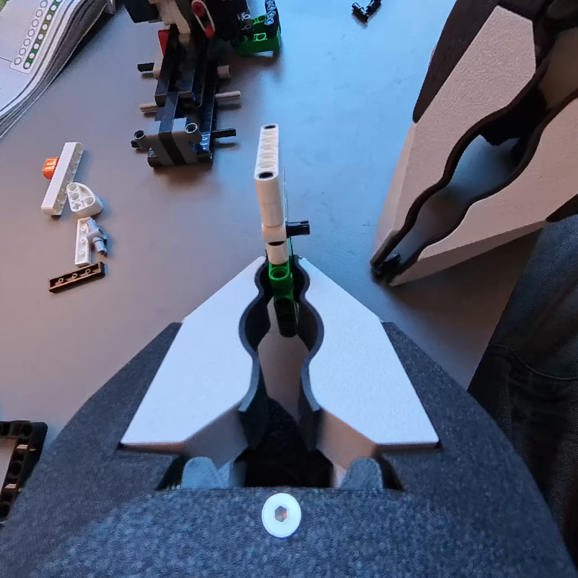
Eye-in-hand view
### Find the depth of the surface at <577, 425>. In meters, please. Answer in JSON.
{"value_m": 0.209}

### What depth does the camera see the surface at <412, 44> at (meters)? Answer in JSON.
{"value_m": 0.222}

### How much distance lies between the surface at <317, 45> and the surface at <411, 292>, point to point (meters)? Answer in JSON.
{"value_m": 0.195}

